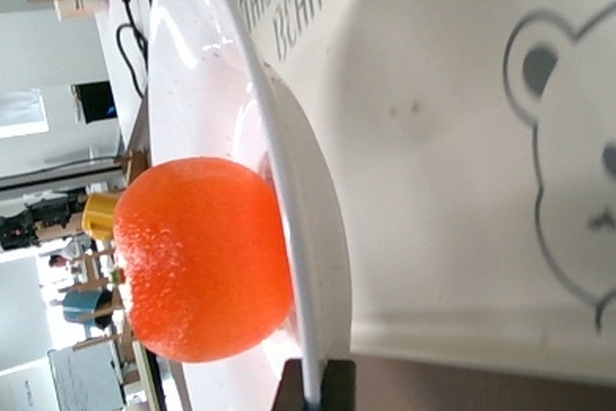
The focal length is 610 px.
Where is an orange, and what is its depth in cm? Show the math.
Position in the image: (199, 243)
Edges: (186, 160), (219, 357)
Apparent span = sqrt((219 - 186)^2 + (357 - 160)^2) = 200 px
Actual span: about 6.6 cm
Depth = focal length * actual span / apparent span = 610 * 6.6 / 200 = 20.1 cm
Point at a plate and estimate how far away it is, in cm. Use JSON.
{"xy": [221, 103], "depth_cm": 23.4}
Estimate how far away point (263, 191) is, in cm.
21.1
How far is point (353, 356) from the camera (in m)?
0.378
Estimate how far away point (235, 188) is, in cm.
20.3
